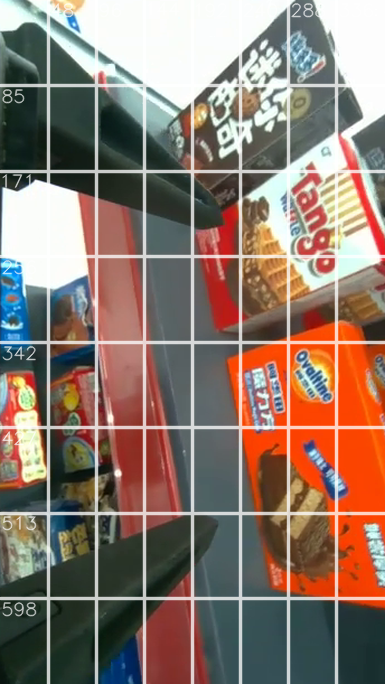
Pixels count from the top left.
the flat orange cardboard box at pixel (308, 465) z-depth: 248 mm
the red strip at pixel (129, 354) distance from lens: 251 mm
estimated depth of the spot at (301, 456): 252 mm
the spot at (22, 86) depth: 62 mm
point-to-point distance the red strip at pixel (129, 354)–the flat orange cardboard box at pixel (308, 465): 143 mm
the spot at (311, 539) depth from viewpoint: 242 mm
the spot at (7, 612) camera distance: 77 mm
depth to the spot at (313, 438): 248 mm
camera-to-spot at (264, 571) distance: 262 mm
